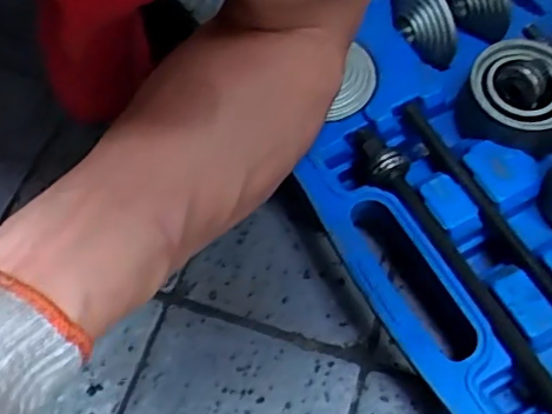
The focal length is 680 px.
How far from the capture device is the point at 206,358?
494 mm

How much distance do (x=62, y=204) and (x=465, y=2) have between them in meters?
0.41

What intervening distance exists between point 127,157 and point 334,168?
24.4 cm

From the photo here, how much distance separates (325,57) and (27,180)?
309 millimetres

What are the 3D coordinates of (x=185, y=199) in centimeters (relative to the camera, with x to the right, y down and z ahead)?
(-4.1, -0.3, 30.4)

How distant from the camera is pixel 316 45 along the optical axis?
36.1 cm

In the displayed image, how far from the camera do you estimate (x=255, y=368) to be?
19.29 inches

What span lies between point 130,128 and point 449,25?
315mm

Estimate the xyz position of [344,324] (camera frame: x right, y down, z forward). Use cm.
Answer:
(5.1, 8.7, 50.4)

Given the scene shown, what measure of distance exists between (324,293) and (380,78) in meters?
0.18

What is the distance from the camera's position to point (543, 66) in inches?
19.52

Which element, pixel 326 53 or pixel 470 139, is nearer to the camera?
pixel 326 53

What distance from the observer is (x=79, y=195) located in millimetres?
294

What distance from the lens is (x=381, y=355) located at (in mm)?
496

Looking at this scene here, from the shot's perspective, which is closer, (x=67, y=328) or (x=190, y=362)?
(x=67, y=328)

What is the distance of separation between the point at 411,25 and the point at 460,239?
18.8 centimetres

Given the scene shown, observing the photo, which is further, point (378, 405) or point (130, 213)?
point (378, 405)

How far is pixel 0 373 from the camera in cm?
22.9

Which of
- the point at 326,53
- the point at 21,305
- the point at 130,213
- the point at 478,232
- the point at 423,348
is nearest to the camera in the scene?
the point at 21,305

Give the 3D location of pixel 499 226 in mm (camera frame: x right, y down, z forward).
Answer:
(162, 14, 492)

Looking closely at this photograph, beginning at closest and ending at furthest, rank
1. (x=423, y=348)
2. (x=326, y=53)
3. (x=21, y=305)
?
(x=21, y=305) < (x=326, y=53) < (x=423, y=348)

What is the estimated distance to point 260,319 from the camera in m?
0.50

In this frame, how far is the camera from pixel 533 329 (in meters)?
0.45
